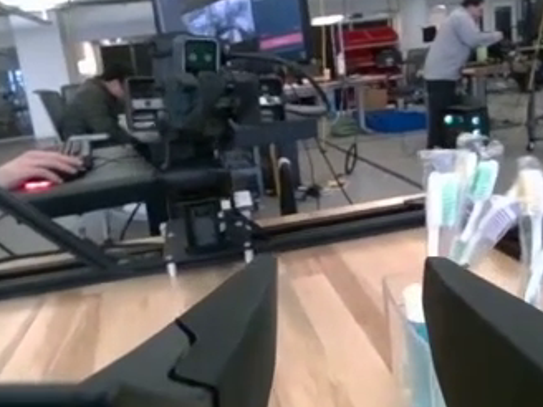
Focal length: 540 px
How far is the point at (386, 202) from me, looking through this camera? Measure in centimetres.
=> About 92.0 centimetres.
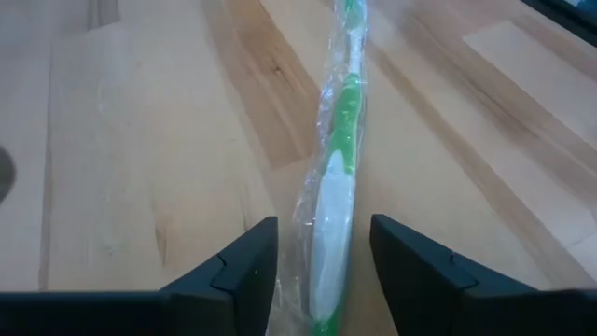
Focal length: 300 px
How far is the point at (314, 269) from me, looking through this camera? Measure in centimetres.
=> About 10.0 centimetres.
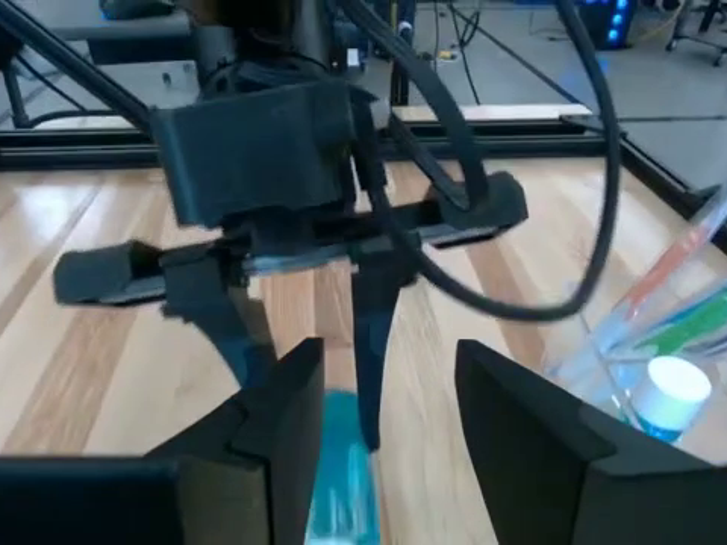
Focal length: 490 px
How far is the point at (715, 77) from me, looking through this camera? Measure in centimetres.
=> About 377.2 centimetres.
